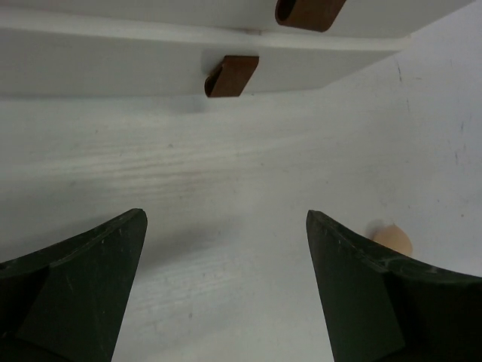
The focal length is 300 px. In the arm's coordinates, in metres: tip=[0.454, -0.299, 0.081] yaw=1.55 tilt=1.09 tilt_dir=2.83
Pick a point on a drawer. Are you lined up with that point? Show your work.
Drawer: pixel (362, 18)
Going straight down, the gripper lands at: (187, 218)
Gap right in the image ≈ 0.060 m
Gap up in the image ≈ 0.102 m
Image right, in the arm's axes = (cos(yaw), sin(yaw)) = (cos(1.55), sin(1.55)) = (0.021, 1.000)
Image up, in the arm's axes = (-sin(yaw), cos(yaw)) = (-1.000, 0.021)
Move = gap right × image right + gap up × image up = 0.060 × (0.021, 1.000) + 0.102 × (-1.000, 0.021) = (-0.101, 0.062) m
Target = tip + move = (0.454, -0.299) + (-0.101, 0.062) = (0.353, -0.237) m
Distance to move = √((-0.101)² + 0.062²) = 0.119 m
Lined up (within 0.02 m)? 0.119 ≥ 0.02, so no
